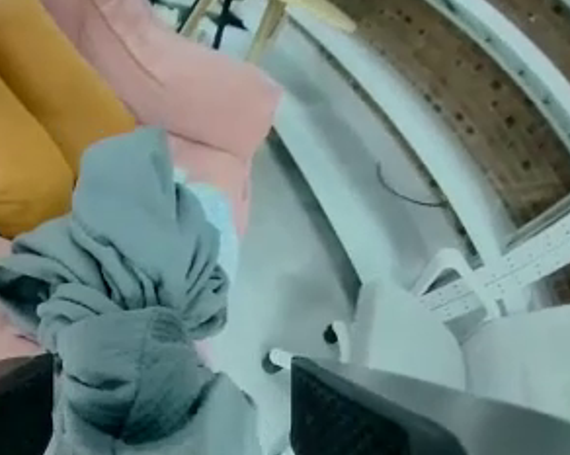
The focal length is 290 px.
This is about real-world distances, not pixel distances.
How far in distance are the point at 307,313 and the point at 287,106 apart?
106.5cm

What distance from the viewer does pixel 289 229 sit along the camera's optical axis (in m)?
1.325

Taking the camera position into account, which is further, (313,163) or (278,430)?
(313,163)

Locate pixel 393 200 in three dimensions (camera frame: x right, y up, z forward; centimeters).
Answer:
(57.6, 14.0, 164.4)

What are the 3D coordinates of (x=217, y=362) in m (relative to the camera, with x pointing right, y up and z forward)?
(-0.184, -0.415, 0.852)

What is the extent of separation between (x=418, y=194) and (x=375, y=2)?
1.131m

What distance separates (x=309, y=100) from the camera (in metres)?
1.764

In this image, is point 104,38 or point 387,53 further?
point 387,53

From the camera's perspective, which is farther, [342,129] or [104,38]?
[342,129]

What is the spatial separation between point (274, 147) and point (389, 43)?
0.922 meters

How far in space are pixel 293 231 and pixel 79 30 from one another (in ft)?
3.593

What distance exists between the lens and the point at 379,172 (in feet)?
5.670

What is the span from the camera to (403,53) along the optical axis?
1582mm

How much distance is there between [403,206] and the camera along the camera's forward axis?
1676 millimetres

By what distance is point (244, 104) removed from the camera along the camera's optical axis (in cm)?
54.6

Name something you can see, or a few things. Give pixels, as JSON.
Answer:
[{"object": "cloth", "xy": [129, 311]}]

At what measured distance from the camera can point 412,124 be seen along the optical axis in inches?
41.79

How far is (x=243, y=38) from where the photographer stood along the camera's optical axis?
1.887 m
